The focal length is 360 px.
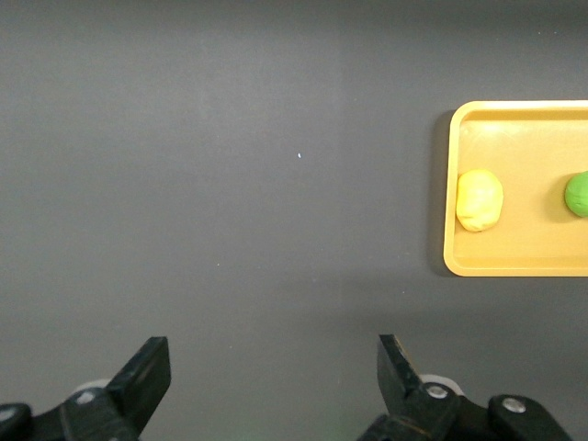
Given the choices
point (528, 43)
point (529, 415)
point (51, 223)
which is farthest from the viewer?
point (51, 223)

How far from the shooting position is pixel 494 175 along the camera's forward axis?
0.552 m

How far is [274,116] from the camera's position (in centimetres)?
55.1

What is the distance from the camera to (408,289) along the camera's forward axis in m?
0.582

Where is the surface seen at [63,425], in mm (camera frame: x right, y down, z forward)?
(-62, 54, 94)

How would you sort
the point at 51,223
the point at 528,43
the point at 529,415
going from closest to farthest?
the point at 529,415 < the point at 528,43 < the point at 51,223

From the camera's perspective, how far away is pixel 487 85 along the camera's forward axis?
0.538m

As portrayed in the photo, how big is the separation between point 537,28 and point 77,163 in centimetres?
73.7

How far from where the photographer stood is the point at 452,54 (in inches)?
21.01

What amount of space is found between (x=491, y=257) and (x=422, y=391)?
53.8 cm

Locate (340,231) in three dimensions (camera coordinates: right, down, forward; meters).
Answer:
(0.070, 0.012, 0.572)

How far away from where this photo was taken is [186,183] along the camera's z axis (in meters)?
0.568

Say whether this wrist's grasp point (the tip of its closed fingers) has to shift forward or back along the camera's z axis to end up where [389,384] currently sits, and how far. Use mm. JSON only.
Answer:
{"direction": "back", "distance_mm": 33}

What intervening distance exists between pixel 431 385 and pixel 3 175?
27.83 inches

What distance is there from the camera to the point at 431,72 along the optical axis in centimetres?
53.8

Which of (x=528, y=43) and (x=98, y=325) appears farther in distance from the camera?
(x=98, y=325)

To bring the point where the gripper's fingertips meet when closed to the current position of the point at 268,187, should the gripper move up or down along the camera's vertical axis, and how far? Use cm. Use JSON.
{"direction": "up", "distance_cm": 12.0}

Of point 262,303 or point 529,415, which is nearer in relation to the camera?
point 529,415

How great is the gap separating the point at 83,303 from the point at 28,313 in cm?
9.9

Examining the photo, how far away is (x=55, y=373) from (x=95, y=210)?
0.300 m

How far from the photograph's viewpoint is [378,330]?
23.31 inches

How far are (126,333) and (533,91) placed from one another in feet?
2.497

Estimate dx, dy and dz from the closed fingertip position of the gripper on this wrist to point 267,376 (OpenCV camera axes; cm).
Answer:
(-3.9, 19.7, 44.3)

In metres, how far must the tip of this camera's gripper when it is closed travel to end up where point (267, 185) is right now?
0.422

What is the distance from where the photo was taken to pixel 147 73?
1.796ft

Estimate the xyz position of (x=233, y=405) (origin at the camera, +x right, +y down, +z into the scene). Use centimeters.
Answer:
(-11.0, 31.5, 61.6)

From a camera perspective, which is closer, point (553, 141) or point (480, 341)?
point (553, 141)
